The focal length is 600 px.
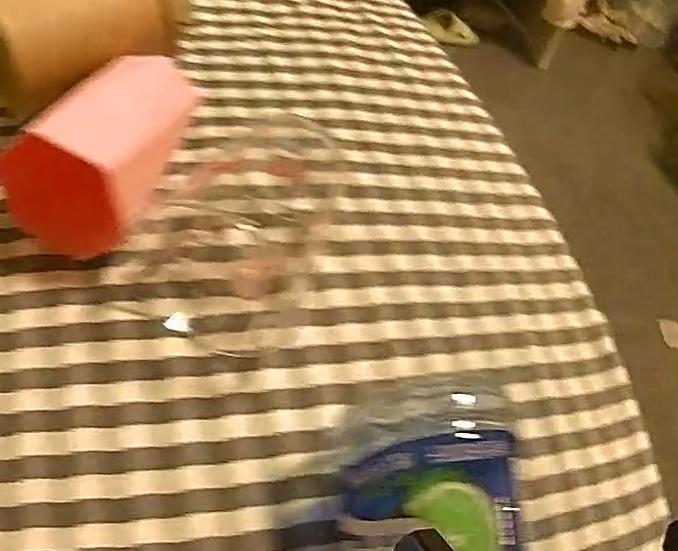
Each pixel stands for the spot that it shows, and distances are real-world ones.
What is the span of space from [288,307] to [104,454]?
0.347 feet

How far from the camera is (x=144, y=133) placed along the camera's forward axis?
0.787 ft

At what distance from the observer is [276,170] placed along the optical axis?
1.054ft

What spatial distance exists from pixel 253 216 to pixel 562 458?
194 millimetres

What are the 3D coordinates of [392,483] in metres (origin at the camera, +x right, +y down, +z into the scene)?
(0.019, 0.062, 0.178)

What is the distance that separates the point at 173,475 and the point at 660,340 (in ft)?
4.04

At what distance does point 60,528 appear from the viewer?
0.597ft

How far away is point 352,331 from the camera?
0.902 ft

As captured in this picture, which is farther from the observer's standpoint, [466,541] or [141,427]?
[141,427]

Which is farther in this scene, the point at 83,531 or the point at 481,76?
the point at 481,76

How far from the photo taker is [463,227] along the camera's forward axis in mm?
342

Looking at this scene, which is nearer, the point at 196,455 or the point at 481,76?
the point at 196,455

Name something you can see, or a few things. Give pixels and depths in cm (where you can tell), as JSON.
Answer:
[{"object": "clear glass cup", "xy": [245, 242]}, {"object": "lime label", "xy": [463, 521], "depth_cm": 16.8}, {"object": "brown paper cup", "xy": [79, 18], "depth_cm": 25.8}, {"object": "checked tablecloth", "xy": [118, 476], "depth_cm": 20.2}, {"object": "pink cup", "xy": [99, 154], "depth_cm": 21.3}]

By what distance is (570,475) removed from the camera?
0.27 meters

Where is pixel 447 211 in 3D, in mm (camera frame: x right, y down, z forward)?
(64, -38, 345)

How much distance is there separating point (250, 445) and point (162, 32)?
0.692 feet

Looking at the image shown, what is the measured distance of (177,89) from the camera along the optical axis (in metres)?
0.27

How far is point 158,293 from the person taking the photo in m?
0.25
